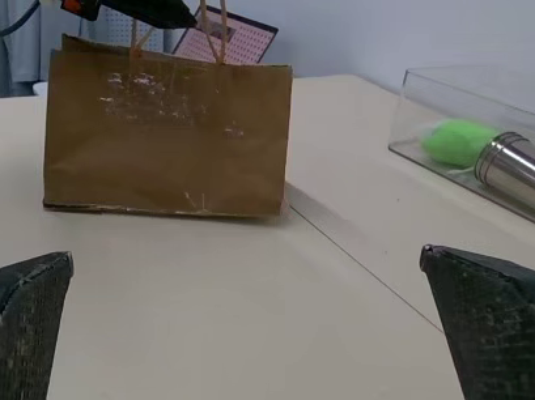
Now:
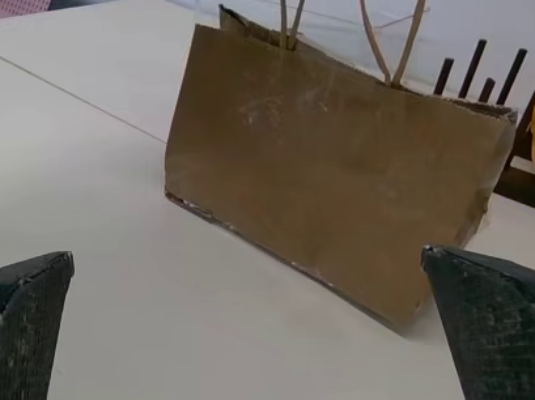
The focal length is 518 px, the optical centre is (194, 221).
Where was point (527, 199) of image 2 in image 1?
out of view
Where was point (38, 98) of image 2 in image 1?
hidden
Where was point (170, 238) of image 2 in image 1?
[315, 370]
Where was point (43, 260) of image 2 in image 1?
on the gripper
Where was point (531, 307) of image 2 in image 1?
on the gripper
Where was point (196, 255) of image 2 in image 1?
out of view
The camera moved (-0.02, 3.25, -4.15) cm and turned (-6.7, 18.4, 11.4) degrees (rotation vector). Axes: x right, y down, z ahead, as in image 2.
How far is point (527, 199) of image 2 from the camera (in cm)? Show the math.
In image 1: out of view, so can't triangulate
Estimated depth ≈ 42.9 cm
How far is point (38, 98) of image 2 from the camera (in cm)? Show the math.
In image 1: hidden, so can't triangulate
Estimated depth ≈ 52.9 cm
